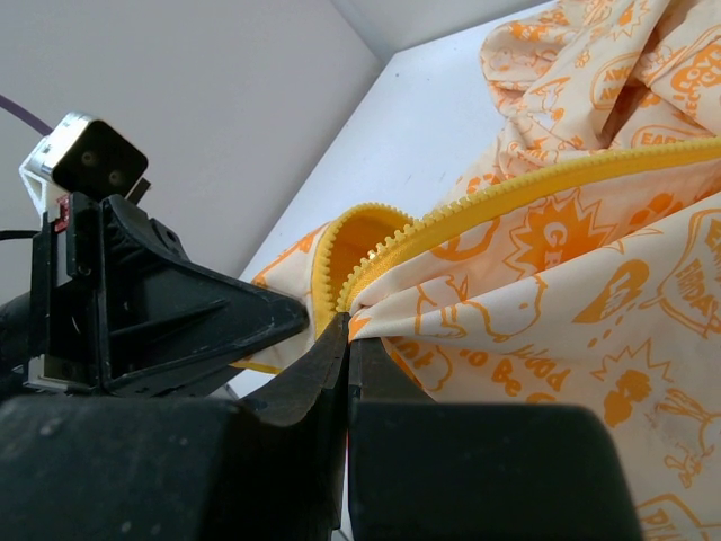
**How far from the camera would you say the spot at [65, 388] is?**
Approximately 6.8 in.

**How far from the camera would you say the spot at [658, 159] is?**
Approximately 5.8 in.

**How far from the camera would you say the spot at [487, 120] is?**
Approximately 22.4 in.

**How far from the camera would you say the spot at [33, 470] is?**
Approximately 1.2 in.

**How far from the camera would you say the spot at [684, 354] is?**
Approximately 6.0 in.

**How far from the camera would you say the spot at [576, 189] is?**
Approximately 5.8 in.

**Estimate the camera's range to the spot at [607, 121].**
Approximately 13.5 in.

